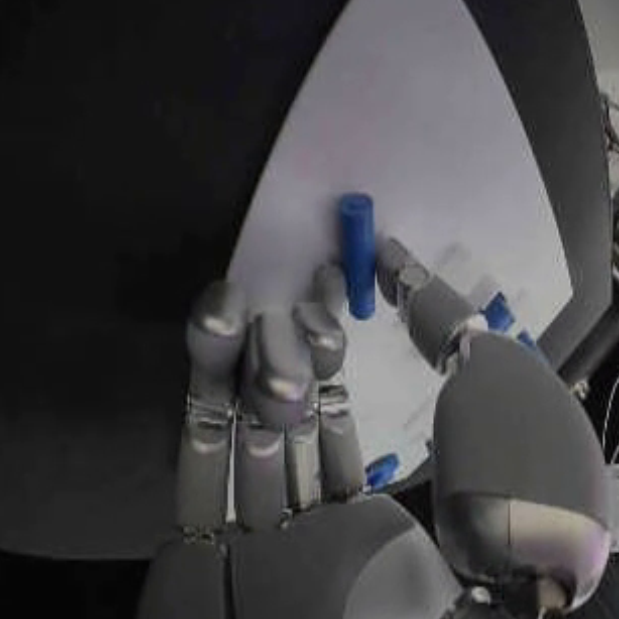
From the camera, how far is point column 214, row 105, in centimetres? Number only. 8.3
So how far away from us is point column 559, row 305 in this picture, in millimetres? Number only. 242
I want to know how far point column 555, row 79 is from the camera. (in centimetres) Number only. 8.9
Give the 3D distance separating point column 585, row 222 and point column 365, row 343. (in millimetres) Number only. 245
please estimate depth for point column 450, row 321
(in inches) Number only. 3.3
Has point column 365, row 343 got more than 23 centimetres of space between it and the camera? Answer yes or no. No
